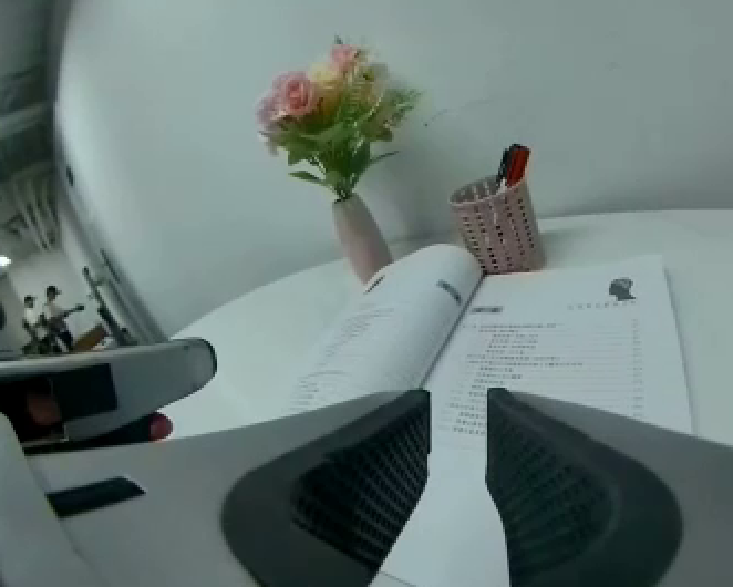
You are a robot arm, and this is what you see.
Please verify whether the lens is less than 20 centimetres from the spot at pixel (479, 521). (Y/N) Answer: Y
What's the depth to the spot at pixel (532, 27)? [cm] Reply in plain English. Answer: The spot at pixel (532, 27) sits 28.4 centimetres from the camera.
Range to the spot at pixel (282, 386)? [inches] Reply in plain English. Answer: The range from the camera to the spot at pixel (282, 386) is 14.7 inches.
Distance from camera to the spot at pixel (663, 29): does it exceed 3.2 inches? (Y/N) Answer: Y
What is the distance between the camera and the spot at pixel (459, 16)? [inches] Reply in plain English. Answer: The estimated depth of the spot at pixel (459, 16) from the camera is 12.9 inches.
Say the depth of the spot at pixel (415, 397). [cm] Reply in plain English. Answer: The estimated depth of the spot at pixel (415, 397) from the camera is 11.0 centimetres.
